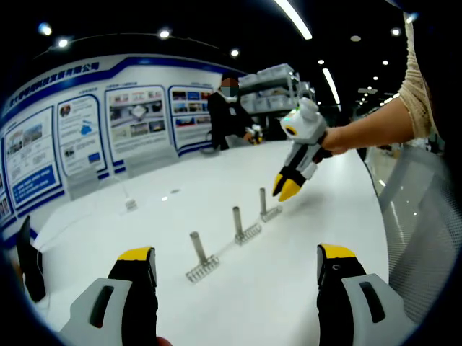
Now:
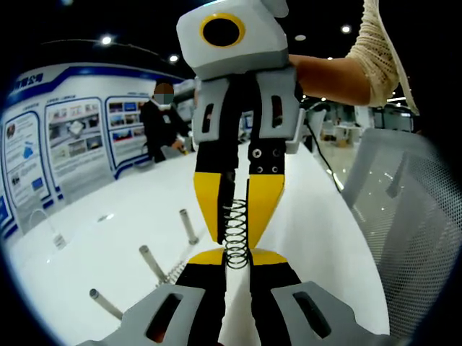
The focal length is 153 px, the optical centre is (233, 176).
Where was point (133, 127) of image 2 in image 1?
[196, 115]
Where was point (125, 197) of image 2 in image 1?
[196, 177]
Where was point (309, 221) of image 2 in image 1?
[348, 213]
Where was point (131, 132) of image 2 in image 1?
[194, 119]
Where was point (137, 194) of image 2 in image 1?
[208, 176]
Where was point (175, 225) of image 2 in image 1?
[247, 202]
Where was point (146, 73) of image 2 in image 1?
[208, 66]
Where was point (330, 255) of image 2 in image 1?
[357, 238]
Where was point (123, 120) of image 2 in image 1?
[186, 107]
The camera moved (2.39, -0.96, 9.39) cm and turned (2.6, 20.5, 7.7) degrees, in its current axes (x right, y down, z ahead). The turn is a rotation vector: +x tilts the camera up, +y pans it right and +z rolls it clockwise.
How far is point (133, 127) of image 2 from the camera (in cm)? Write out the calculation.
Same point in image 1: (196, 115)
Lens distortion: too large to triangulate
Depth by eye ≈ 192.8 cm
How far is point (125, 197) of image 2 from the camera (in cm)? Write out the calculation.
Same point in image 1: (196, 177)
Lens distortion: too large to triangulate
Depth by eye ≈ 46.9 cm
